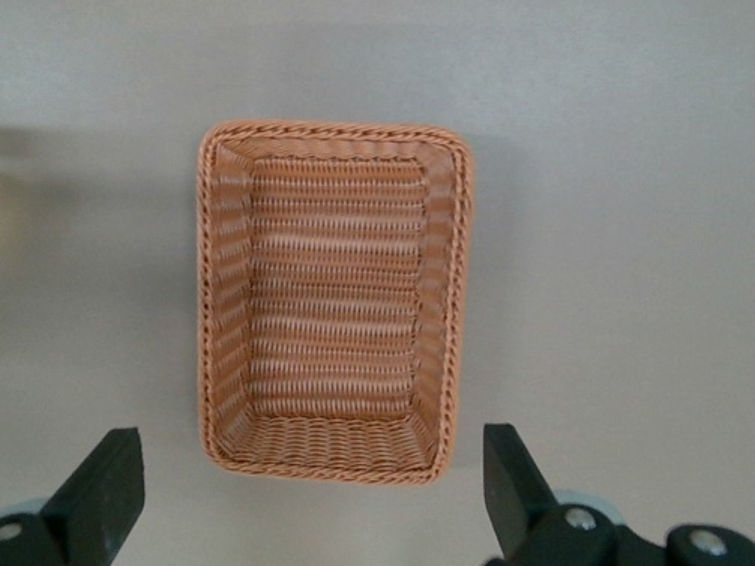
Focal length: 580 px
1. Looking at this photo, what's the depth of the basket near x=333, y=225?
Approx. 578 mm.
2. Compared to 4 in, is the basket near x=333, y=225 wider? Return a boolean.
True
